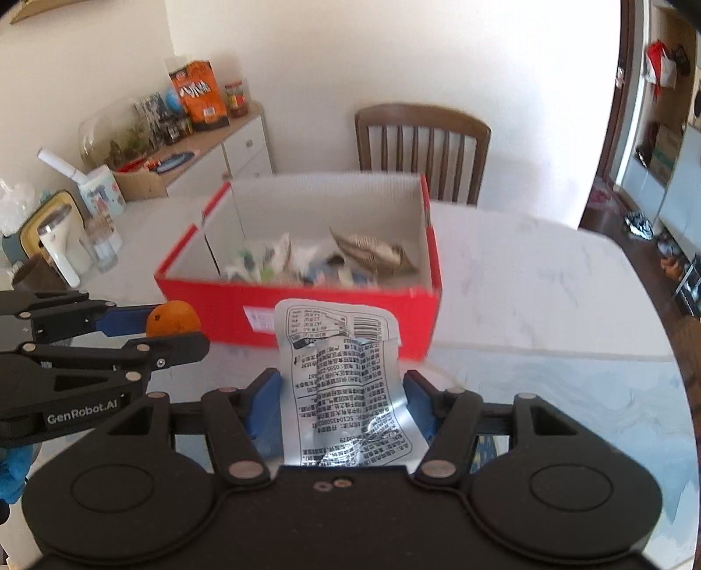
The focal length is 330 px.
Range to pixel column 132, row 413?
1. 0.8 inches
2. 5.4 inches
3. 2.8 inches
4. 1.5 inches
3
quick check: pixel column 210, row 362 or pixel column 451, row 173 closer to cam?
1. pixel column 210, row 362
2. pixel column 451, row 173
1
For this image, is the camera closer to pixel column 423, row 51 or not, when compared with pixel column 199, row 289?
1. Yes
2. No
2
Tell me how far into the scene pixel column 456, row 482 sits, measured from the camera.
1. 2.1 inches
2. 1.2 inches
1
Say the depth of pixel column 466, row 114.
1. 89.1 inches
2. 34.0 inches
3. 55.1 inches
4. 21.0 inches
2
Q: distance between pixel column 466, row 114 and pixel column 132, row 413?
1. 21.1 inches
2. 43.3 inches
2
